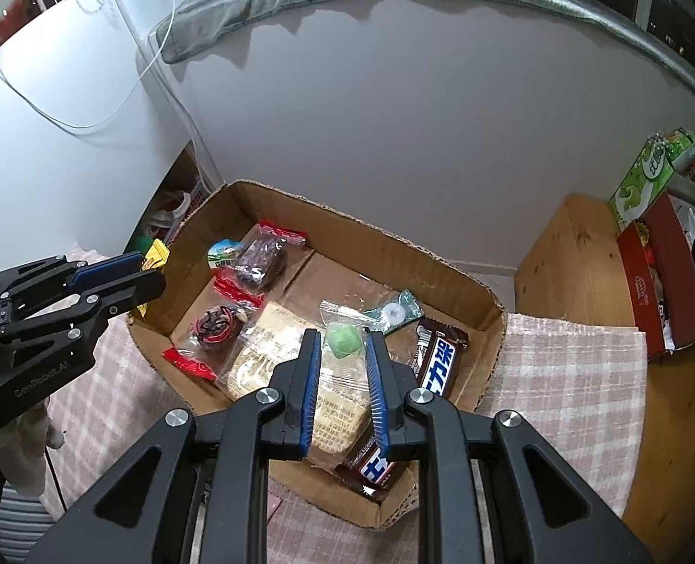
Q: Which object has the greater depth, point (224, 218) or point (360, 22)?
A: point (360, 22)
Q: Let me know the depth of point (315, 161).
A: 65.1 cm
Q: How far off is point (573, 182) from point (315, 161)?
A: 62.6 cm
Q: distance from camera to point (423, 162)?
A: 59.4 cm
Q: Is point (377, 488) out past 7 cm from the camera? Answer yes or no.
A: yes
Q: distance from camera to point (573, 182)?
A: 51.1 cm
